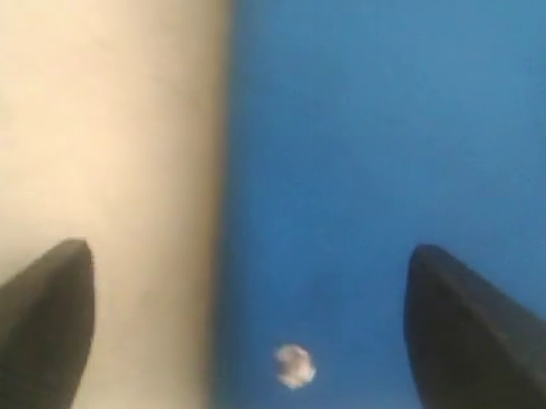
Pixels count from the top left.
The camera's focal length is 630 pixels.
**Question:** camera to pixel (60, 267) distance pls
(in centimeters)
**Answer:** 10.3 centimeters

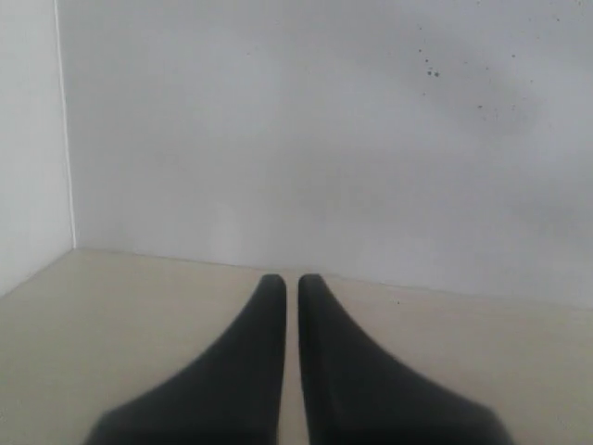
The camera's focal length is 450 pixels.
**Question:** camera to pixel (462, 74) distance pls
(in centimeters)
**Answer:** 56.9 centimeters

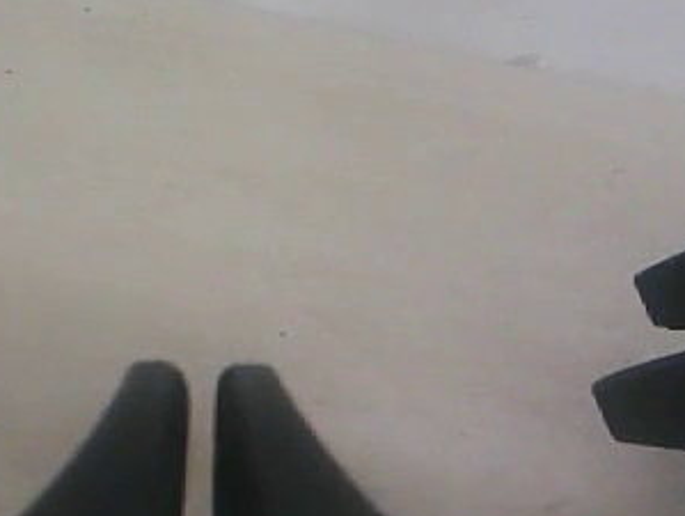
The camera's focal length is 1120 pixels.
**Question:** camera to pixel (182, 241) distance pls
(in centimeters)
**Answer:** 47.8 centimeters

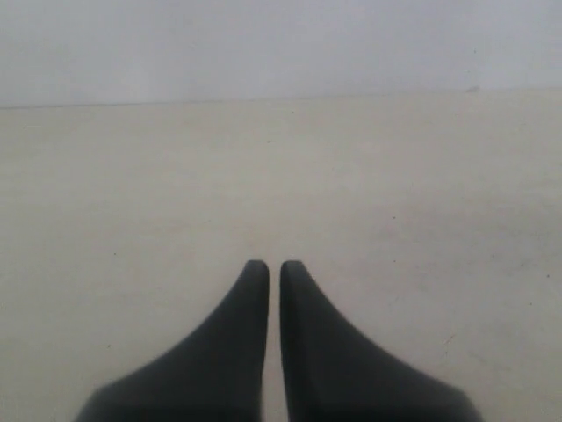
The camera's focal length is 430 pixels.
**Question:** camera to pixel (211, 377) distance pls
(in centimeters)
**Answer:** 6.0 centimeters

